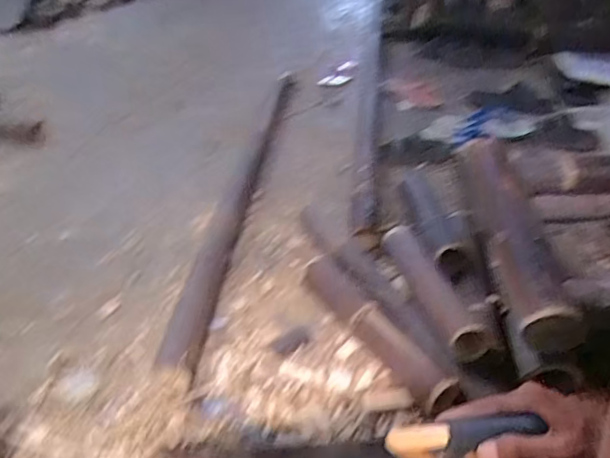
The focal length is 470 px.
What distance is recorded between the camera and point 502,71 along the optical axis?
154.7 cm

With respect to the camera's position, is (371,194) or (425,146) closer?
(371,194)

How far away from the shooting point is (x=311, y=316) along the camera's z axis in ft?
2.671

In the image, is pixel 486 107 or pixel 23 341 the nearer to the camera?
pixel 23 341

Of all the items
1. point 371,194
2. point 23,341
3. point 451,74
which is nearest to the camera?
point 23,341

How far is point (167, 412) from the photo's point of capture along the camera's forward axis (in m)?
0.650

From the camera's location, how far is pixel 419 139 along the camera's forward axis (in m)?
1.189

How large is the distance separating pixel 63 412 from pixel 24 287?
0.277 meters

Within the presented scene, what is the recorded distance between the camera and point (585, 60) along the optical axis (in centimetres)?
145.1

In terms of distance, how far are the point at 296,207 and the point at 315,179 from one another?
142 mm

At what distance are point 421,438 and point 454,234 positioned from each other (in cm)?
53.7

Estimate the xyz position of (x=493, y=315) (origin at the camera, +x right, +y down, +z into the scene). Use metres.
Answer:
(0.293, 0.134, 0.727)

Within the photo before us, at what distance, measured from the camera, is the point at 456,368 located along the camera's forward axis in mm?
666

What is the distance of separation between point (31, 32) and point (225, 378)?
1.362 m

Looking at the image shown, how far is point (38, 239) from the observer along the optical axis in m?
0.900

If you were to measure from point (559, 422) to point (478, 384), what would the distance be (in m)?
0.285

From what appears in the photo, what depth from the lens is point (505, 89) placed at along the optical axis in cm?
138.2

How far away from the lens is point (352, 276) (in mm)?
825

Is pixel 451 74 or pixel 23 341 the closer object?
pixel 23 341

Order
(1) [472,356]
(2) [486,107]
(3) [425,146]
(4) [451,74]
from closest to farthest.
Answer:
(1) [472,356], (3) [425,146], (2) [486,107], (4) [451,74]

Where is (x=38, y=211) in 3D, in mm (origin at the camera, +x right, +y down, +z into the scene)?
(-534, -36, 935)

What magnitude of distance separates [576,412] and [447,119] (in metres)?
1.069

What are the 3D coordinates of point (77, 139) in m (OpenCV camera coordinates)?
(-0.631, -0.247, 1.295)
